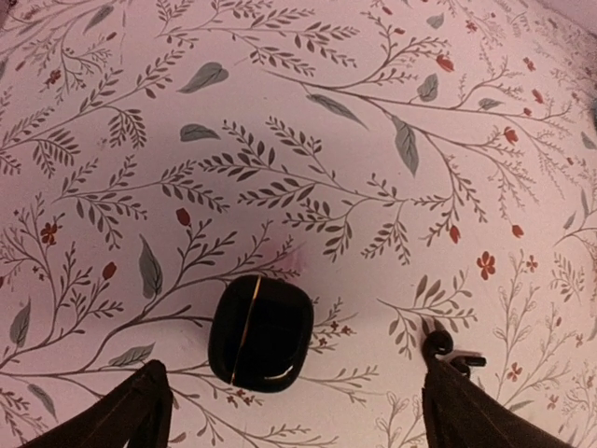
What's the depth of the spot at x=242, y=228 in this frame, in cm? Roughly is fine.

16 centimetres

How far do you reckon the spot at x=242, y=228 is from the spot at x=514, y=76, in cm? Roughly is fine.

26 centimetres

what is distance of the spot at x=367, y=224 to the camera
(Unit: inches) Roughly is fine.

7 inches

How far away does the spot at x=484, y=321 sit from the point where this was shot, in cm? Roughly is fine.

17 centimetres

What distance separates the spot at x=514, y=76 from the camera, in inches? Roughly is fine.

8 inches

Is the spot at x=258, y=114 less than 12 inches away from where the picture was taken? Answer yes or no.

Yes

